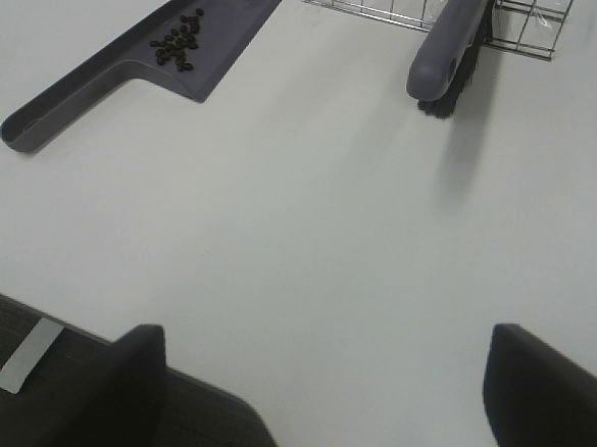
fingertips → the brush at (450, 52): 29.3 centimetres.
